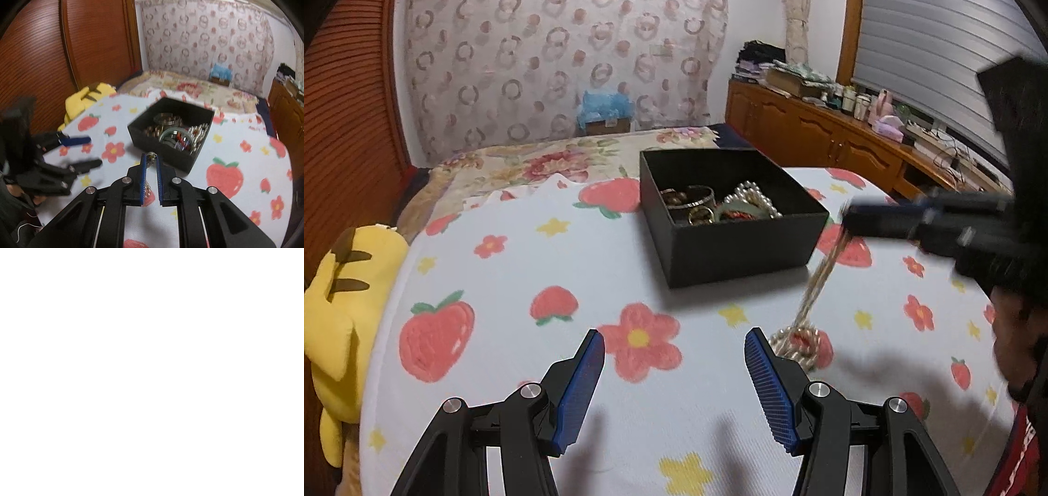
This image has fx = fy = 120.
Nearer to camera: the wooden door at x=94, y=38, or the black open box at x=144, y=137?
Answer:
The nearer one is the black open box.
Which one is farther, camera-wise: point x=132, y=198 or point x=224, y=59?
Answer:
Point x=224, y=59, I'd say.
Where along the depth axis is point x=122, y=63, counting from the camera (centimetres)?
Answer:
Roughly 108.1 cm from the viewpoint.
Depth reading at point x=156, y=105 (centimetres)?
Answer:
I'd say 26.1 cm.
Report the depth value at point x=198, y=71. (Unit: centimetres)
Answer:
Looks like 174.4 cm.
What depth does the camera see point x=148, y=197 at (centimetres)?
Answer:
It's 16.5 cm away.
How far away does point x=118, y=38 sit from the point where this was shot (centimetres)?
Answer:
89.4 cm.
